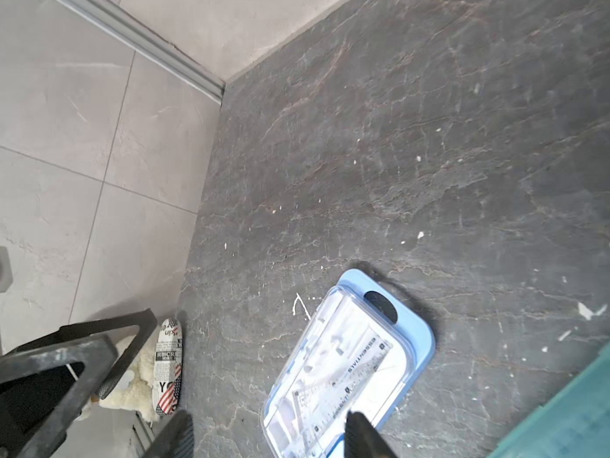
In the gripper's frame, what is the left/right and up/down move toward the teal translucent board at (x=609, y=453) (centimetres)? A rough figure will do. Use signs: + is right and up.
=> 18, -7
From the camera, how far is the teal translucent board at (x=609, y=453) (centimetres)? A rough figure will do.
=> 16
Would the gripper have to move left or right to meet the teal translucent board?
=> right
